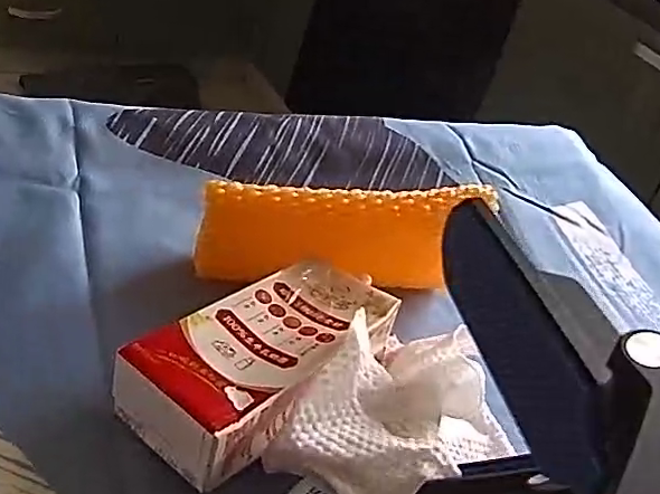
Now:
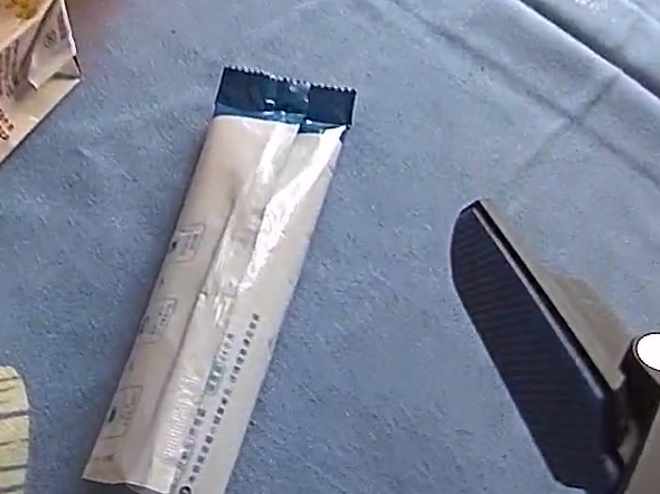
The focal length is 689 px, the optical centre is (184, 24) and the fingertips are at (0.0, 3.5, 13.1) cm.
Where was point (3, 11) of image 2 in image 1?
[360, 308]
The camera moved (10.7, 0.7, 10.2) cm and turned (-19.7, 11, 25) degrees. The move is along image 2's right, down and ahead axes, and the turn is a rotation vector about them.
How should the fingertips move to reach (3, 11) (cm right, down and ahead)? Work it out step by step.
In image 1: (360, 308)
Lens distortion: too large to triangulate
Depth ≈ 19.0 cm
Right of the camera = (x - centre x) · depth / focal length = (3 - 184) · 19.0 / 689 = -5.0 cm
Down from the camera = (y - centre y) · depth / focal length = (11 - 24) · 19.0 / 689 = -0.4 cm
From the fingertips = (right, down, depth) - fingertips = (-5.0, -0.4, 19.0) - (0.0, 3.5, 13.1) = (-5.0, -3.9, 5.9) cm
Would closing now pinch that exact spot? no
